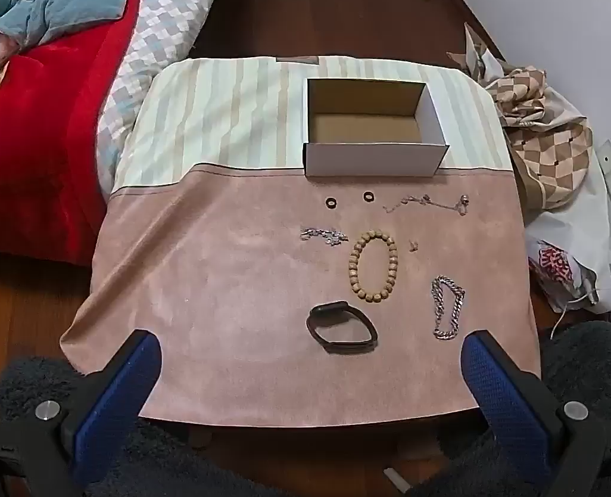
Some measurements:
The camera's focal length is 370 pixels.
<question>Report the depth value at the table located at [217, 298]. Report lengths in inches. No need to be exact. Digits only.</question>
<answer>16</answer>
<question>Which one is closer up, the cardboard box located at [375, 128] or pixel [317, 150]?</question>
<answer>pixel [317, 150]</answer>
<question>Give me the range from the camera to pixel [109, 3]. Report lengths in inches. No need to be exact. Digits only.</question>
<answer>22</answer>
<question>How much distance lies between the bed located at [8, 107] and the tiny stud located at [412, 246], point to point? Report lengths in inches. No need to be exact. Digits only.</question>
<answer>28</answer>
